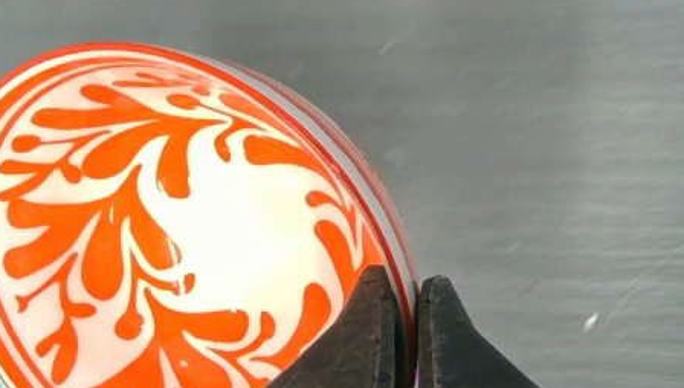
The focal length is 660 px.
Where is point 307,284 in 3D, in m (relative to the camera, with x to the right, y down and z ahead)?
(-0.009, 0.024, 0.178)

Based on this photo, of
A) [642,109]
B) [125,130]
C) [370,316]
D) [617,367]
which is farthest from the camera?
[617,367]

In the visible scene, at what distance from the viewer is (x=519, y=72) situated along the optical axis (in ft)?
0.98

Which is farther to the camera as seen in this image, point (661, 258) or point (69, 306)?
point (661, 258)

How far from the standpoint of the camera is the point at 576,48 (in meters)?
0.29

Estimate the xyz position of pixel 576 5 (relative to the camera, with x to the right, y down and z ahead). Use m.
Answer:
(0.106, -0.085, 0.289)

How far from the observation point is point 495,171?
0.31 meters

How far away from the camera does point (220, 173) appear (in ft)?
0.58

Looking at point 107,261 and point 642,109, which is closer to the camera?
point 107,261

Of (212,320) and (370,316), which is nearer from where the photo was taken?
(370,316)

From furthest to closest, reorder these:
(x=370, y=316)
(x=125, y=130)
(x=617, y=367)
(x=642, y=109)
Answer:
(x=617, y=367)
(x=642, y=109)
(x=125, y=130)
(x=370, y=316)

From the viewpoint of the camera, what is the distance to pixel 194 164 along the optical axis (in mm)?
177

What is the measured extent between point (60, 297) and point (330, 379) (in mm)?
116

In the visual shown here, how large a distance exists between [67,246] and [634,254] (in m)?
0.24

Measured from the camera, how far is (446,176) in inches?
12.22

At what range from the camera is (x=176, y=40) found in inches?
12.60

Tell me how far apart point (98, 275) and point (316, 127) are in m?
0.09

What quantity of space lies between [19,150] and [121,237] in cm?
3.5

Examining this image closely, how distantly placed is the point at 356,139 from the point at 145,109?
0.16 m

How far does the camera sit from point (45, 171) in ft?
0.55

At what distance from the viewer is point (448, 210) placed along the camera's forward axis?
0.31 metres

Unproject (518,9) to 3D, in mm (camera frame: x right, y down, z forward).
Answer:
(80, -83, 294)

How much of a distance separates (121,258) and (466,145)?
0.17 m
